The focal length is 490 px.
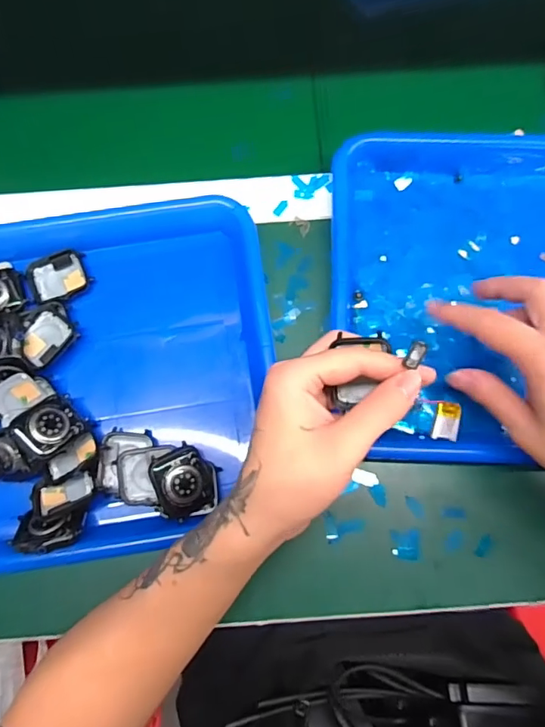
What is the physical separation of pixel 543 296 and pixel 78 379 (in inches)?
12.67

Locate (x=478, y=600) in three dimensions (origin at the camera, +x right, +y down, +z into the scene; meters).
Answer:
(0.143, 0.164, 0.336)

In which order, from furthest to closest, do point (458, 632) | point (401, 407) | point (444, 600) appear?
point (458, 632) > point (444, 600) > point (401, 407)

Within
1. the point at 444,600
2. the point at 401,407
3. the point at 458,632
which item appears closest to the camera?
the point at 401,407

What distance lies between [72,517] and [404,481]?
0.770 feet

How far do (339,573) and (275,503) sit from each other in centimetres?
13.1

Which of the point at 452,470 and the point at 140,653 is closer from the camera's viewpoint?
the point at 140,653

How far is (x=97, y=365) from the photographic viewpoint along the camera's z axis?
0.369m

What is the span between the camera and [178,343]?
1.254 ft

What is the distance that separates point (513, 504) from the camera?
13.78 inches

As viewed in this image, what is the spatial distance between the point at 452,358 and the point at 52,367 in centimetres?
29.7

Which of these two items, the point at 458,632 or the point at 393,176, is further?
the point at 458,632

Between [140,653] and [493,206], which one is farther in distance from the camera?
[493,206]

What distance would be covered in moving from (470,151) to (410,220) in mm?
73

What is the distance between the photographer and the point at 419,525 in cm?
35.2

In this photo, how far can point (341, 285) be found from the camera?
360 mm

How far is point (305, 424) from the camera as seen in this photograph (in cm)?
25.4

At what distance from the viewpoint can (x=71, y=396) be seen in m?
0.354

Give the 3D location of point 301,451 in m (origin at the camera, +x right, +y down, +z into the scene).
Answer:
(0.015, 0.045, 0.248)

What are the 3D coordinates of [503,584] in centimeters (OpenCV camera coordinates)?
(16.0, 15.3, 33.7)

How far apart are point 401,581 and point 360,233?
264 mm

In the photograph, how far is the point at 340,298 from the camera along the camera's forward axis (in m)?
0.358

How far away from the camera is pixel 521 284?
1.043 feet
